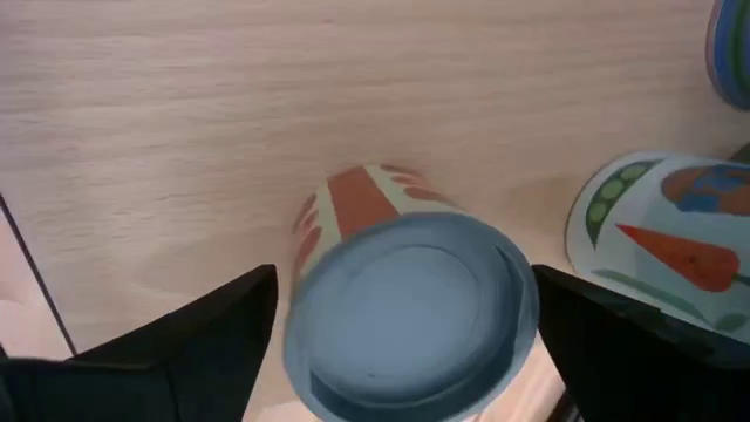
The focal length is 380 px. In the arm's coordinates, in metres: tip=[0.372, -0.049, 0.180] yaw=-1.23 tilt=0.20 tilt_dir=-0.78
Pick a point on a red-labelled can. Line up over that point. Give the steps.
Red-labelled can: pixel (403, 311)
Going straight down, the gripper lands at: (408, 278)
Error right in the picture ~ -0.005 m
Error up in the picture ~ -0.002 m
Picture right, in the arm's axes = (cos(yaw), sin(yaw)) = (cos(-1.23), sin(-1.23)) = (0.334, -0.942)
Picture up, in the arm's axes = (-sin(yaw), cos(yaw)) = (0.942, 0.334)
Move = error right * picture right + error up * picture up = -0.005 * (0.334, -0.942) + (-0.002) * (0.942, 0.334) = (-0.004, 0.004) m
New position = tip + move = (0.372, -0.049) + (-0.004, 0.004) = (0.368, -0.045) m
Distance to move = sqrt((-0.004)**2 + 0.004**2) = 0.006 m
Lined up before moving (within 0.02 m)? 0.006 < 0.02, so yes
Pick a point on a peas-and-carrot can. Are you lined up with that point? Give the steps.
Peas-and-carrot can: pixel (656, 235)
Going straight down, the gripper lands at: (408, 278)
Error right in the picture ~ 0.081 m
Error up in the picture ~ 0.010 m
Picture right, in the arm's axes = (cos(yaw), sin(yaw)) = (cos(-1.23), sin(-1.23)) = (0.334, -0.942)
Picture up, in the arm's axes = (-sin(yaw), cos(yaw)) = (0.942, 0.334)
Move = error right * picture right + error up * picture up = 0.081 * (0.334, -0.942) + 0.010 * (0.942, 0.334) = (0.036, -0.073) m
New position = tip + move = (0.372, -0.049) + (0.036, -0.073) = (0.408, -0.122) m
Distance to move = sqrt(0.036**2 + (-0.073)**2) = 0.081 m
Lined up (within 0.02 m)? 0.081 >= 0.02, so no
